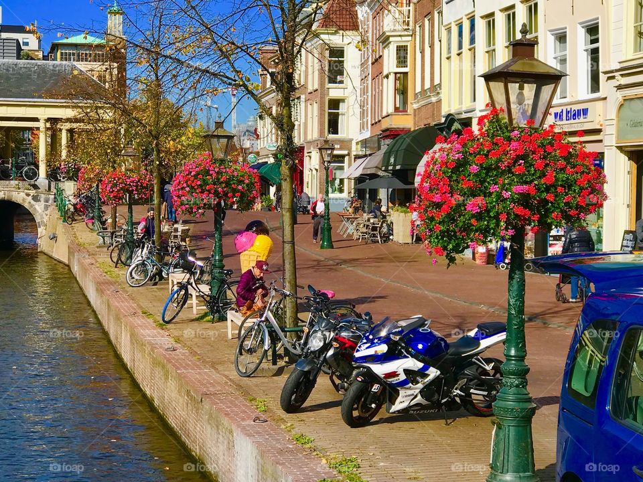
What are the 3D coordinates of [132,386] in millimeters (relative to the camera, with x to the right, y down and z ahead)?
(-2787, 2154, 14023)

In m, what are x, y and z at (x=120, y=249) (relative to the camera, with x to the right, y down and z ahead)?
(-5.22, 0.22, 24.58)

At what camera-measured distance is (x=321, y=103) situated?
5697 cm

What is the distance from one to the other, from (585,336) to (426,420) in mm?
3851

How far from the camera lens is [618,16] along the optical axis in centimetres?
1941

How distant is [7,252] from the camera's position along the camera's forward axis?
41844 mm

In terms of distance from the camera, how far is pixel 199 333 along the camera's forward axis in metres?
13.8

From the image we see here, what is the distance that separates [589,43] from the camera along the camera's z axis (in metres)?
21.0

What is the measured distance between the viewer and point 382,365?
824cm

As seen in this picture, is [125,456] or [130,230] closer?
[125,456]

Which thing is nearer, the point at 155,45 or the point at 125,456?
the point at 125,456

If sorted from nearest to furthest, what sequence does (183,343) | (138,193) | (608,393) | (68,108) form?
(608,393) → (183,343) → (138,193) → (68,108)

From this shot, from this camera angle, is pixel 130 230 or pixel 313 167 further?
pixel 313 167

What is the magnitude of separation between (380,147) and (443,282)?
65.5 feet

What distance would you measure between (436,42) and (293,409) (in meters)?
23.7

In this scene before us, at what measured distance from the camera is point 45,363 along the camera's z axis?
52.0ft

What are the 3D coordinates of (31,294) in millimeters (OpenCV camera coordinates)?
(-7873, 1447, 25781)

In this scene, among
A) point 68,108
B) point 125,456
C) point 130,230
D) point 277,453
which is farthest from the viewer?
point 68,108

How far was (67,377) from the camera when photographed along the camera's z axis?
1476 cm

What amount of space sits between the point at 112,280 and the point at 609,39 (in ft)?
39.5

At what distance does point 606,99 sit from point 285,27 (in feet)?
33.6

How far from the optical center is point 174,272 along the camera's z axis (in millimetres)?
19109

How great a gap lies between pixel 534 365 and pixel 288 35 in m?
5.00
